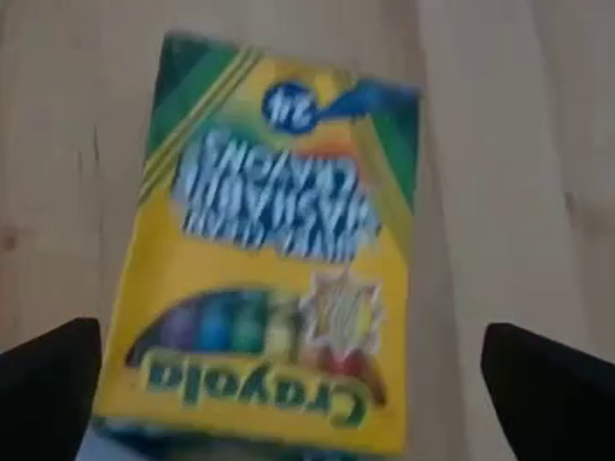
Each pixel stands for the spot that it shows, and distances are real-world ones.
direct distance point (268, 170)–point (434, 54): 9.3 centimetres
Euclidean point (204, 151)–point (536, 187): 12.0 centimetres
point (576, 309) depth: 19.0 centimetres
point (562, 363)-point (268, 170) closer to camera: Point (562, 363)
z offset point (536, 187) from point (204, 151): 5.9 centimetres
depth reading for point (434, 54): 20.5 centimetres
